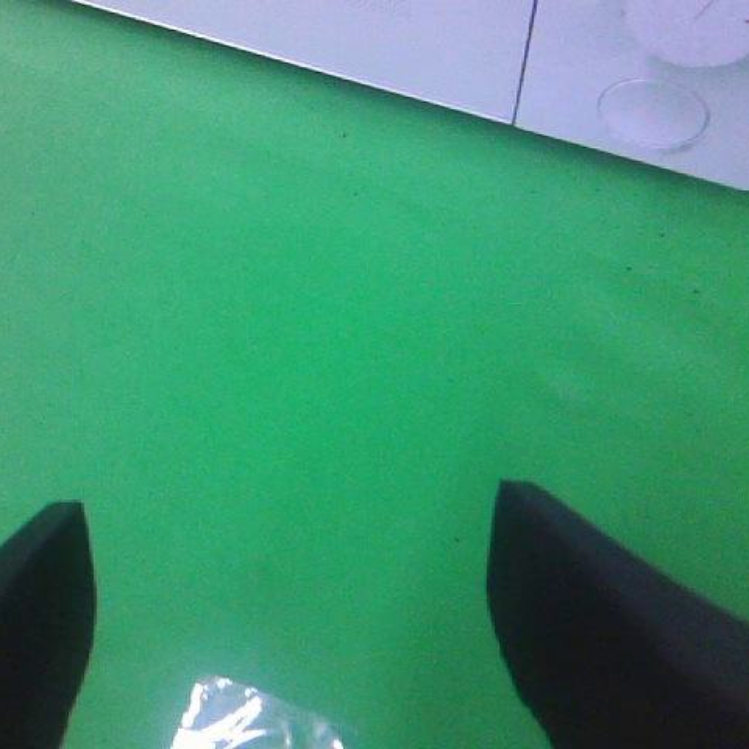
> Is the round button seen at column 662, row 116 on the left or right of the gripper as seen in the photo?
I'm going with right.
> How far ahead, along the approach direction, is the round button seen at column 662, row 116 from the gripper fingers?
16.1 cm.
